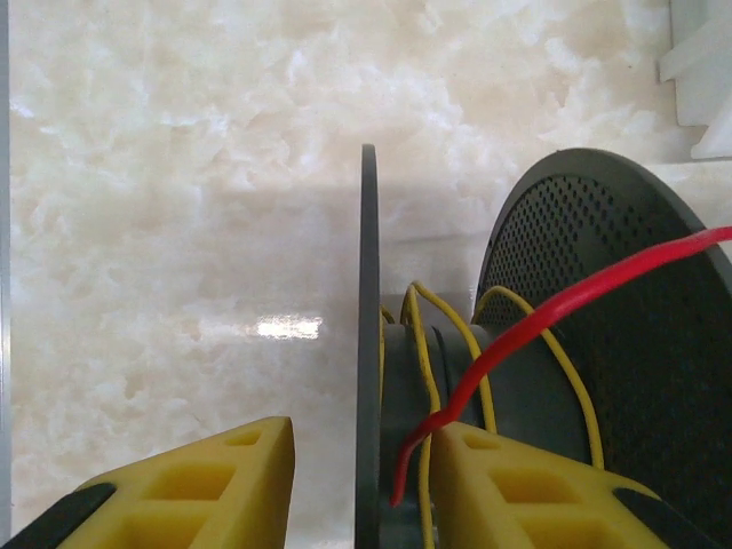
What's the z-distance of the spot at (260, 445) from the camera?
7.8 centimeters
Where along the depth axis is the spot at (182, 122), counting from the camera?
26.5 centimeters
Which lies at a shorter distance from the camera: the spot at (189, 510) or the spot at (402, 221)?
The spot at (189, 510)
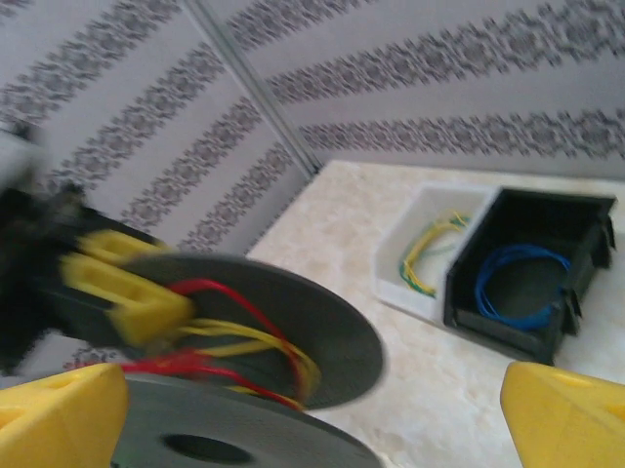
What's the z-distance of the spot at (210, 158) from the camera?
85.1 centimeters
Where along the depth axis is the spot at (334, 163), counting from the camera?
92.2 centimeters
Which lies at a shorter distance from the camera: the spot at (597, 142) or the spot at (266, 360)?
The spot at (266, 360)
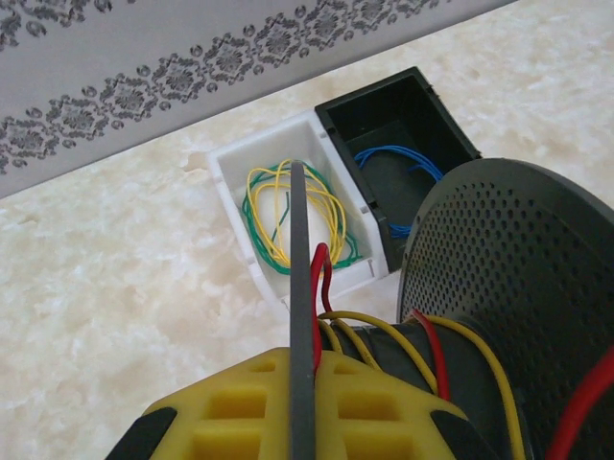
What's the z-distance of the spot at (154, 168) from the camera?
46.7 centimeters
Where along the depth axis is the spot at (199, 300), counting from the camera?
41.0 centimeters
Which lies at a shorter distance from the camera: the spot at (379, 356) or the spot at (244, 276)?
The spot at (379, 356)
